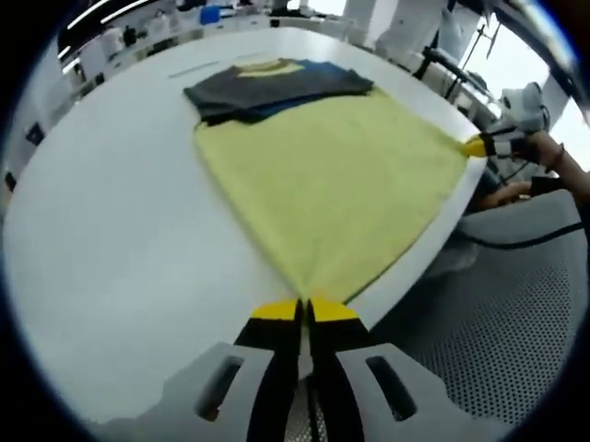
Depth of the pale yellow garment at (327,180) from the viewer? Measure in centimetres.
18.3 centimetres
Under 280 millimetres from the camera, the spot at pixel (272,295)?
yes
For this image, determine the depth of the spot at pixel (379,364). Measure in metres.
0.052 metres
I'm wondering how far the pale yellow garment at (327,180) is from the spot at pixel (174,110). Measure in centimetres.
26.1 centimetres
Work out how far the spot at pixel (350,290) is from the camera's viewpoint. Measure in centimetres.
13.5 centimetres
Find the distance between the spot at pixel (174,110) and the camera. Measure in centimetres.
22.3 centimetres
